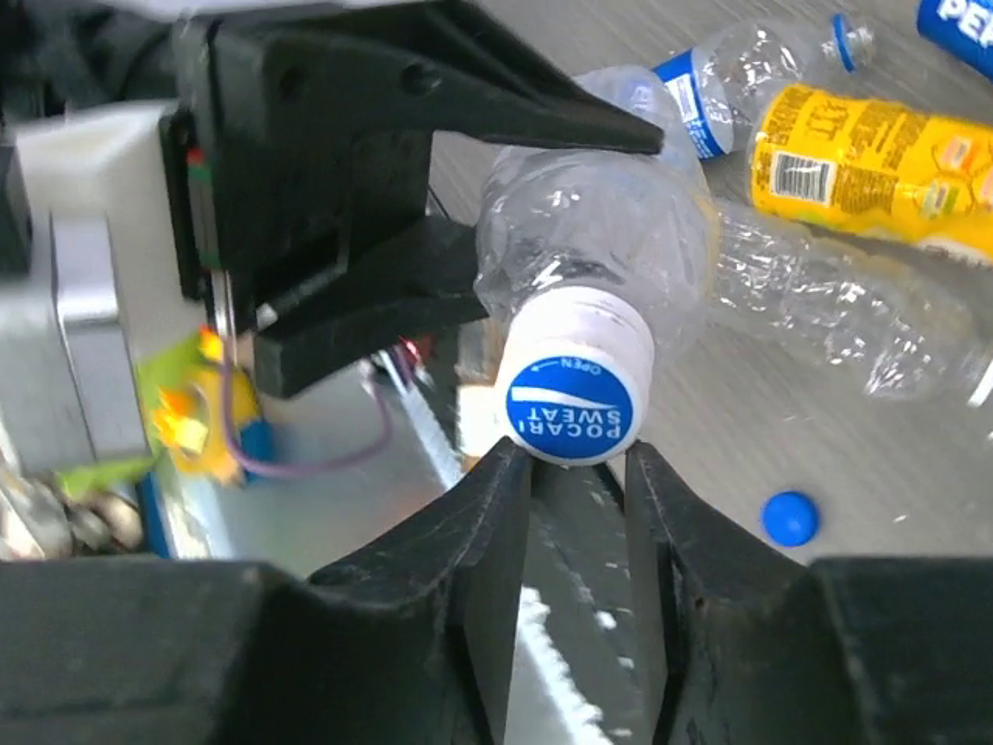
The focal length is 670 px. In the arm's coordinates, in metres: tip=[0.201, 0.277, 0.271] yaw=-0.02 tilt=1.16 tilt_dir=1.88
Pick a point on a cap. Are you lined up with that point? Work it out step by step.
Cap: pixel (577, 353)
Going straight down, the gripper lands at: (873, 472)
Error right in the picture ≈ 0.020 m, after correcting for the viewing angle (in raw pixels, the point is left of the landing spot)
Error up in the picture ≈ 0.015 m
Picture right, in the arm's axes = (cos(yaw), sin(yaw)) = (cos(-0.02), sin(-0.02)) = (1.000, -0.020)
Picture up, in the arm's axes = (-sin(yaw), cos(yaw)) = (0.020, 1.000)
Move = error right · picture right + error up · picture up = 0.020 · (1.000, -0.020) + 0.015 · (0.020, 1.000) = (0.020, 0.015) m
Target = tip + move = (0.201, 0.277) + (0.020, 0.015) = (0.221, 0.292) m
Distance to move = √(0.020² + 0.015²) = 0.025 m
Lined up (within 0.02 m)? 0.025 ≥ 0.02, so no
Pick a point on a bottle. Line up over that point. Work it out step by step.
Bottle: pixel (723, 76)
Going straight down, the gripper lands at: (873, 472)
Error right in the picture ≈ -0.049 m
Error up in the picture ≈ 0.216 m
Picture right, in the arm's axes = (cos(yaw), sin(yaw)) = (cos(-0.02), sin(-0.02)) = (1.000, -0.020)
Picture up, in the arm's axes = (-sin(yaw), cos(yaw)) = (0.020, 1.000)
Move = error right · picture right + error up · picture up = -0.049 · (1.000, -0.020) + 0.216 · (0.020, 1.000) = (-0.045, 0.217) m
Target = tip + move = (0.201, 0.277) + (-0.045, 0.217) = (0.156, 0.494) m
Distance to move = √((-0.045)² + 0.217²) = 0.222 m
Lined up before the move (within 0.02 m)? 0.222 ≥ 0.02, so no
